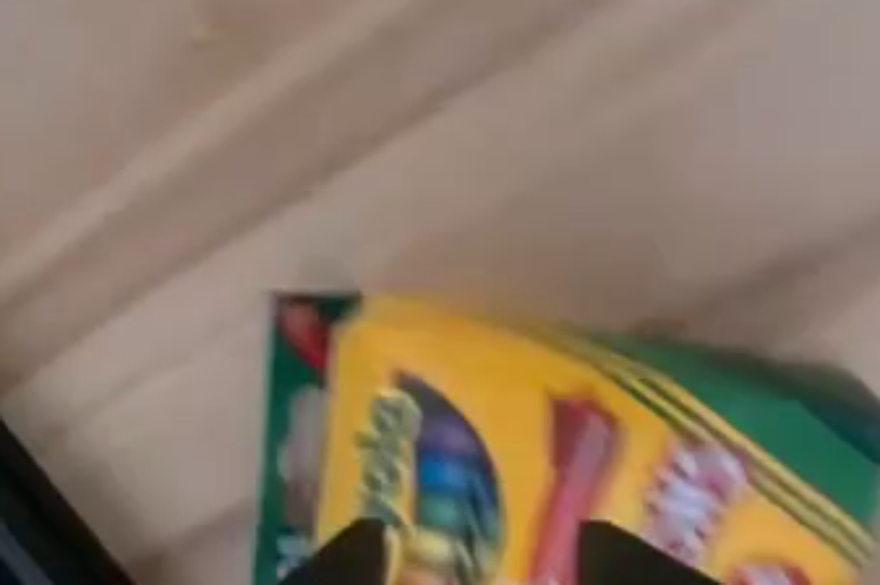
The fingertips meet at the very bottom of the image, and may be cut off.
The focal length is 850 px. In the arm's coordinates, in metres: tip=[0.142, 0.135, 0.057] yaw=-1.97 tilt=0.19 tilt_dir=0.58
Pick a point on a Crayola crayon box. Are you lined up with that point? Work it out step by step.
Crayola crayon box: pixel (468, 426)
Where the gripper would land: (502, 479)
Offset right in the picture ≈ -0.006 m
Offset up in the picture ≈ 0.009 m
Picture right, in the arm's axes = (cos(yaw), sin(yaw)) = (cos(-1.97), sin(-1.97)) = (-0.389, -0.921)
Picture up, in the arm's axes = (-sin(yaw), cos(yaw)) = (0.921, -0.389)
Move = offset right * picture right + offset up * picture up = -0.006 * (-0.389, -0.921) + 0.009 * (0.921, -0.389) = (0.011, 0.002) m
Goal = tip + move = (0.142, 0.135) + (0.011, 0.002) = (0.153, 0.137) m
Distance to move = sqrt(0.011^2 + 0.002^2) = 0.011 m
Lined up (within 0.02 m)? 0.011 < 0.02, so yes
